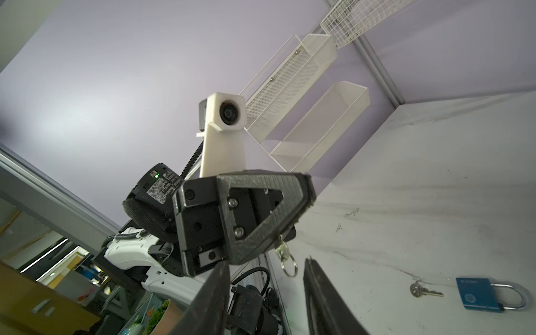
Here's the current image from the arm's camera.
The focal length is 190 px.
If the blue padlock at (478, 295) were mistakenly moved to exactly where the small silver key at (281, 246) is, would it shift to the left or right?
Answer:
Left.
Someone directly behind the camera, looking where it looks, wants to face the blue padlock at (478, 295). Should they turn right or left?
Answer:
Right.
